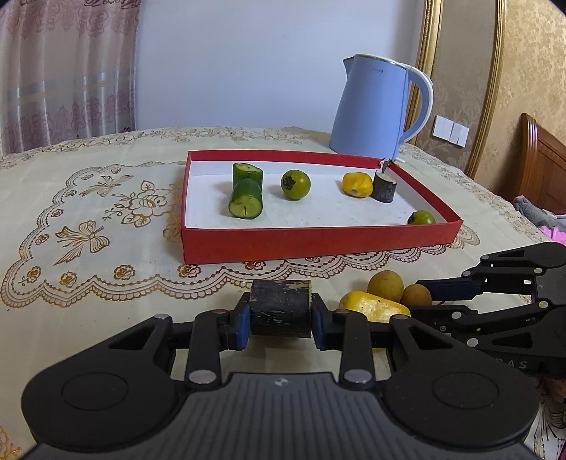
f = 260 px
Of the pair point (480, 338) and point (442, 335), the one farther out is point (480, 338).
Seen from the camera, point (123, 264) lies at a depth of 0.185 metres.
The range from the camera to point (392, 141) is 0.503 metres.
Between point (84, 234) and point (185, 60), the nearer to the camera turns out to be point (84, 234).
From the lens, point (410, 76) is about 0.429 metres away.
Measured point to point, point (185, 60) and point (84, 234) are 1.110 metres apart.
